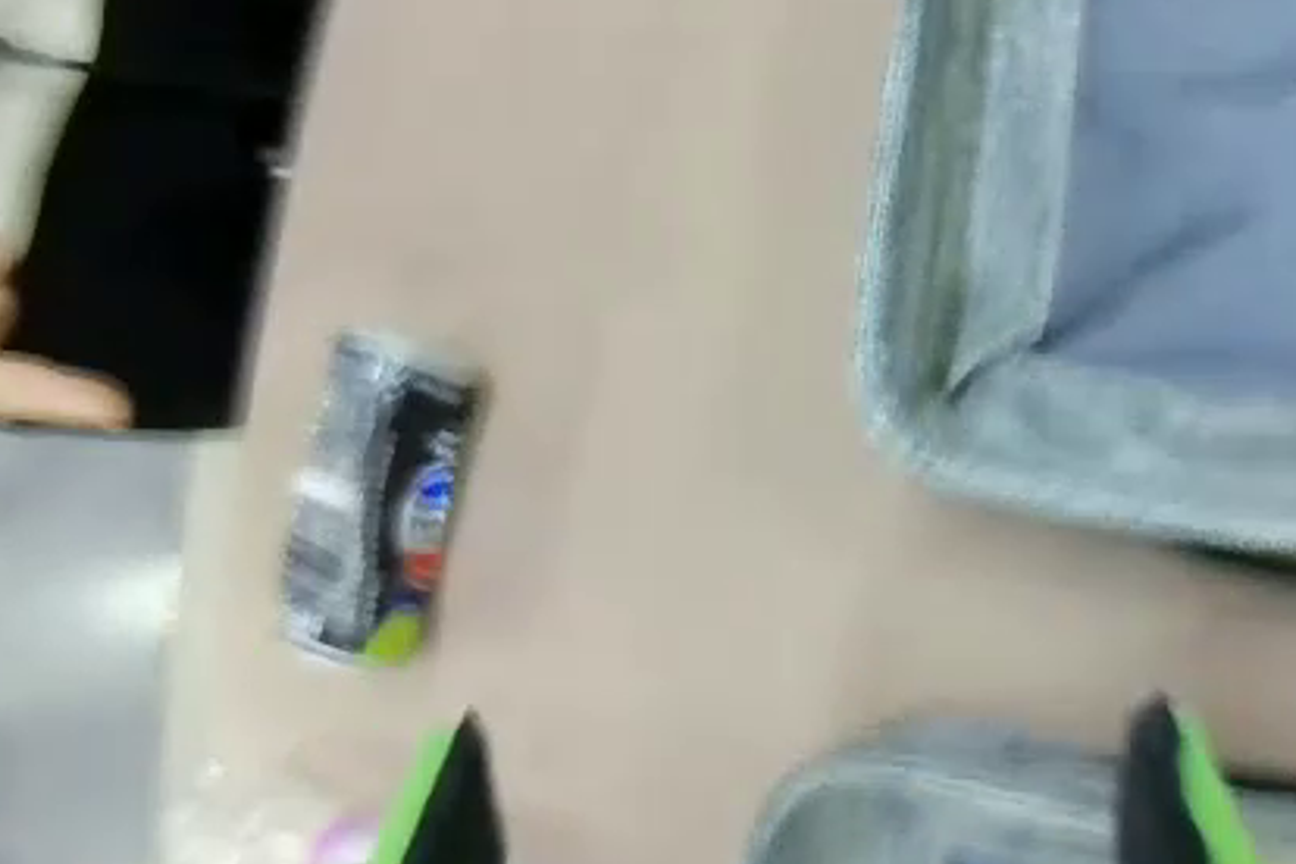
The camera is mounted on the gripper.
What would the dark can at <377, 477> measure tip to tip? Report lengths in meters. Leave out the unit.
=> 0.106
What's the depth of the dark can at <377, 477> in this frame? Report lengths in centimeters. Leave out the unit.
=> 35.8
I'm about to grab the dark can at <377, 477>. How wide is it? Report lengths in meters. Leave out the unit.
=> 0.056
